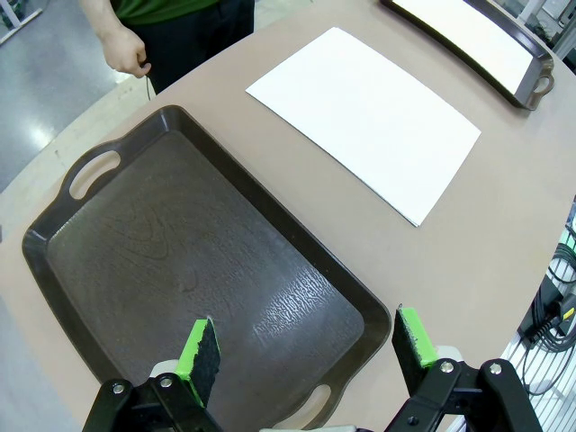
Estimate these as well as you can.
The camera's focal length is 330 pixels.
**Question:** Does the surface at column 164, row 155 or the surface at column 159, row 346 sit farther from the camera?
A) the surface at column 164, row 155 B) the surface at column 159, row 346
**Answer:** A

**Question:** Which one's nearer, the surface at column 45, row 51 or the surface at column 313, row 211?
A) the surface at column 45, row 51 B) the surface at column 313, row 211
**Answer:** B

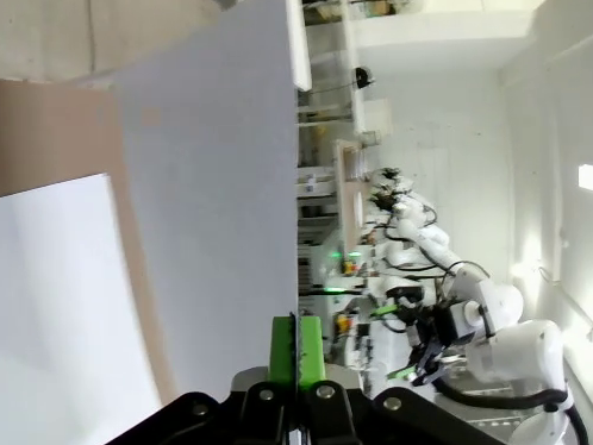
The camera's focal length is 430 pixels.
**Question:** Does the surface at column 73, row 300 or the surface at column 442, row 146 sit farther from the camera?
A) the surface at column 73, row 300 B) the surface at column 442, row 146
**Answer:** B

**Question:** Which one's nearer, the surface at column 161, row 376 or the surface at column 506, row 274?
A) the surface at column 161, row 376 B) the surface at column 506, row 274
**Answer:** A

